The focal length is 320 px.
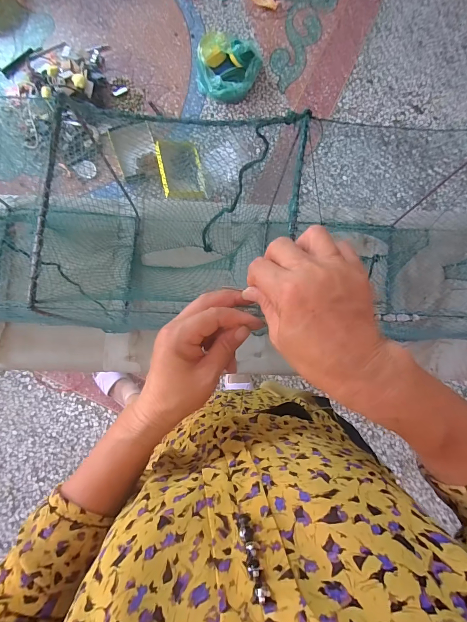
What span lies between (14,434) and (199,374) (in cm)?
121.0

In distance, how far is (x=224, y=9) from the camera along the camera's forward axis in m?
1.36

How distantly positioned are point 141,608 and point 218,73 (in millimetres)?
1557

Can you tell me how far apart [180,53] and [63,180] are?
2.419 ft

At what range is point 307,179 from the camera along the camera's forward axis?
4.251ft

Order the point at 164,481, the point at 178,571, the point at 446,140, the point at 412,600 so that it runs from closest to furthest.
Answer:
the point at 412,600
the point at 178,571
the point at 164,481
the point at 446,140

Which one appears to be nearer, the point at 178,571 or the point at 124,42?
the point at 178,571

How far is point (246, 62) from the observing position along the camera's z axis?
1245mm

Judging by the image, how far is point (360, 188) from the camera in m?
1.30

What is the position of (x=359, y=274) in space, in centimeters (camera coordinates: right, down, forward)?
(8.7, -2.5, 21.9)

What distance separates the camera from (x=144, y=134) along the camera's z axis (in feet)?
4.06

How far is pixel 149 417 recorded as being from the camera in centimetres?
25.0

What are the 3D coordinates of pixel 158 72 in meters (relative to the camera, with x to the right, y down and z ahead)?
(-0.314, -0.999, 1.327)

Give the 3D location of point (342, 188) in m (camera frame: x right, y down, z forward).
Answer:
(0.450, -0.505, 1.303)

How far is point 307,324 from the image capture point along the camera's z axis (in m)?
0.20

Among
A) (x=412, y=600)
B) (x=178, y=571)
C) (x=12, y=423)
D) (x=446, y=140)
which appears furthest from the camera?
(x=446, y=140)

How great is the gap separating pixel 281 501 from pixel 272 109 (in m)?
1.47

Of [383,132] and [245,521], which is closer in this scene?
[245,521]

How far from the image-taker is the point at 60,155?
4.063 feet

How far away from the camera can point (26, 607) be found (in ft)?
0.71

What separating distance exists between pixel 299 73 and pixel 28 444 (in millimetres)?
1792

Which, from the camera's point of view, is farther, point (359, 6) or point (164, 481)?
point (359, 6)

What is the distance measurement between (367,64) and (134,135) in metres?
1.03
